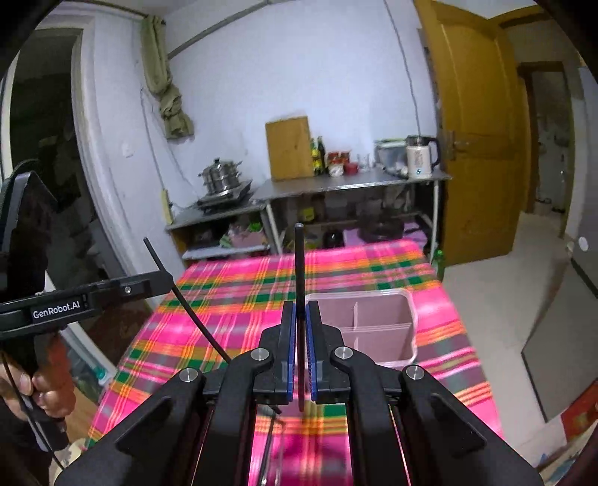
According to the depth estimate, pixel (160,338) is 0.47 meters from the camera.
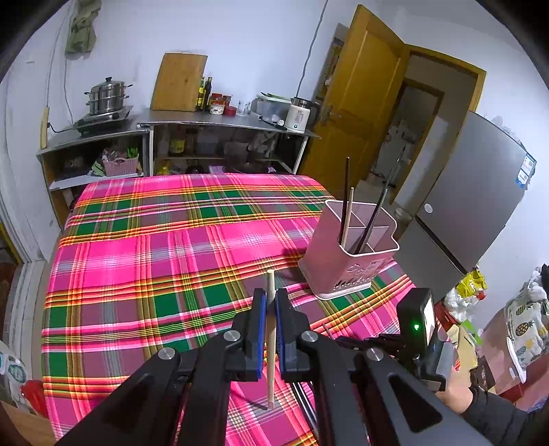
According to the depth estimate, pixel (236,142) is 1.50 meters from the camera.
